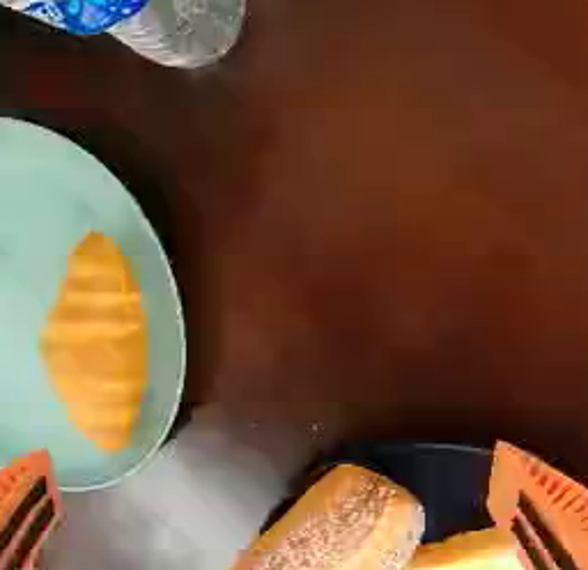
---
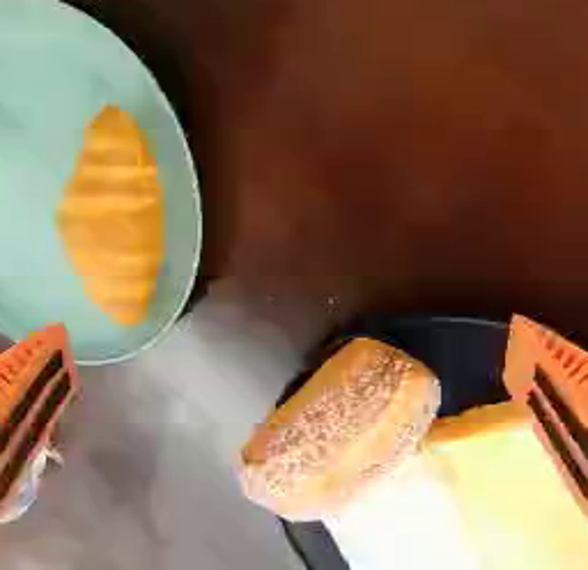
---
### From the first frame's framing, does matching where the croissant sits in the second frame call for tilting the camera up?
no

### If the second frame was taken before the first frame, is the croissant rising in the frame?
no

